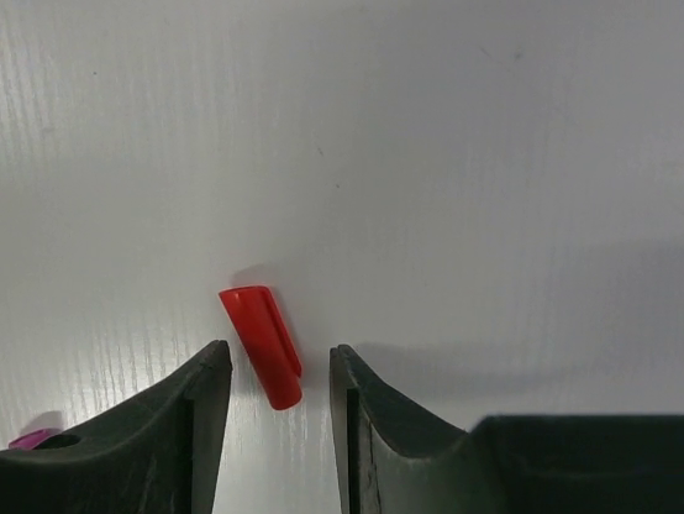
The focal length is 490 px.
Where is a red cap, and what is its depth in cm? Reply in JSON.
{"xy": [252, 308], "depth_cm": 14.7}
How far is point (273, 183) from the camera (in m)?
0.147
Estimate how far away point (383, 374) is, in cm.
16.0
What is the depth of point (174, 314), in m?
0.156
